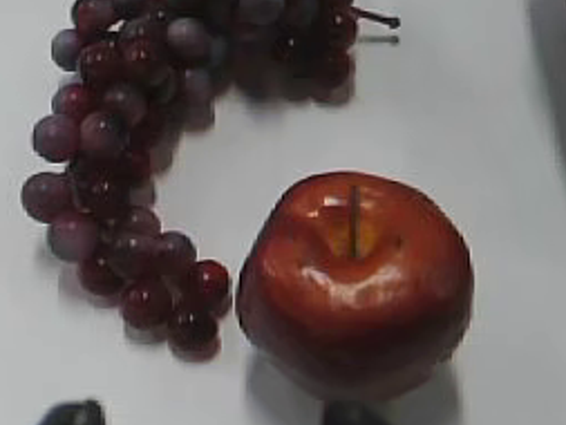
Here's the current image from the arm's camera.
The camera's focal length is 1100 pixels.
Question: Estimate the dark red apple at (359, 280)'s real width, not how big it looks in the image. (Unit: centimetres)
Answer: About 6.8 cm, judging by the image.

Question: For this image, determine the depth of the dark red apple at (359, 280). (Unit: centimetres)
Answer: It's about 32.4 cm away.

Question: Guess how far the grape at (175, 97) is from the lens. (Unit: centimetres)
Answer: I'd estimate 46.4 cm.

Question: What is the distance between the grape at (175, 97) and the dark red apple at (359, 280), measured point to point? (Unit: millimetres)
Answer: It comes to 164 mm.

